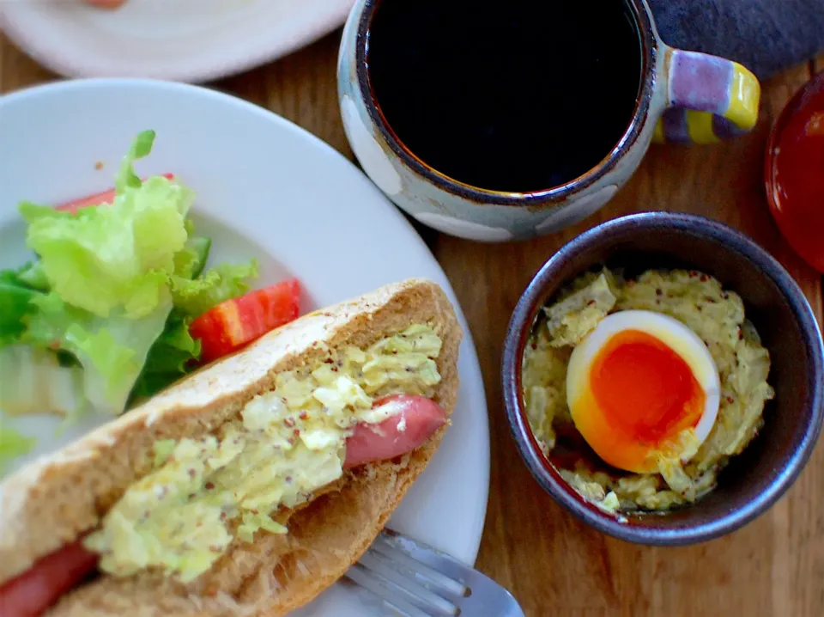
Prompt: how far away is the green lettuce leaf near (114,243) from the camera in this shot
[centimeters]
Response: Roughly 34.7cm.

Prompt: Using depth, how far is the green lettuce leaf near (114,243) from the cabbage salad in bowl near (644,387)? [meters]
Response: The distance is about 0.173m.

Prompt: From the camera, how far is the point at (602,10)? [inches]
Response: Depth: 12.8in.

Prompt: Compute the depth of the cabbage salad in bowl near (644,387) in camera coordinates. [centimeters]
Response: It's about 34.6cm away.

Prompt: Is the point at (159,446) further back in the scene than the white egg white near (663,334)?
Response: no

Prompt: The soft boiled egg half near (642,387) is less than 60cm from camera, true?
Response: yes

